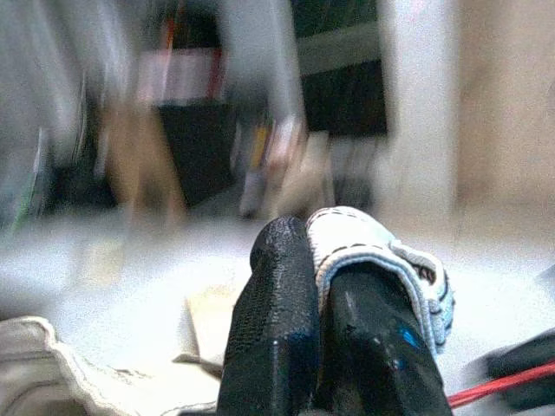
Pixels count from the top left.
the spot at pixel (340, 354) distance from lens: 6.0 centimetres.
measured depth of the spot at pixel (233, 346): 6.0 centimetres.
the spot at pixel (275, 223) distance from lens: 8.6 centimetres.
viewer distance to the spot at pixel (425, 323): 6.7 centimetres.
real distance the spot at pixel (322, 233) to the spot at pixel (425, 323): 2.9 centimetres.
sensor-to-spot at pixel (368, 264) distance: 7.1 centimetres.
